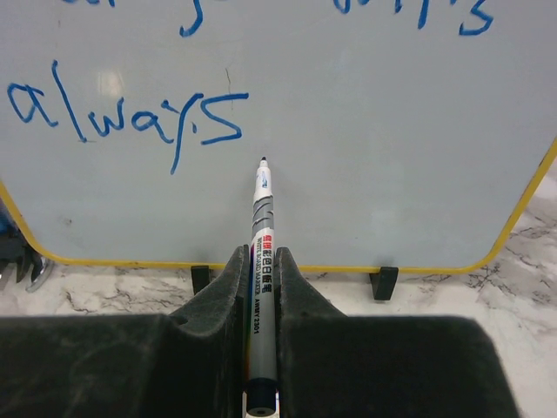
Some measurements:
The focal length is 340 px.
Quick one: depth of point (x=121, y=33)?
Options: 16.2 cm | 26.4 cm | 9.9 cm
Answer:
16.2 cm
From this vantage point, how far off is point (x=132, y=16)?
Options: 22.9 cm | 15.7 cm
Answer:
15.7 cm
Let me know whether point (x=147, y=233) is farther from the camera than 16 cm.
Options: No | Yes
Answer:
Yes
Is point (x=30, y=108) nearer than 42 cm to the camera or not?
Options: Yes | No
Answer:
Yes
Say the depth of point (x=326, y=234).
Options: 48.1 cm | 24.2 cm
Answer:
24.2 cm
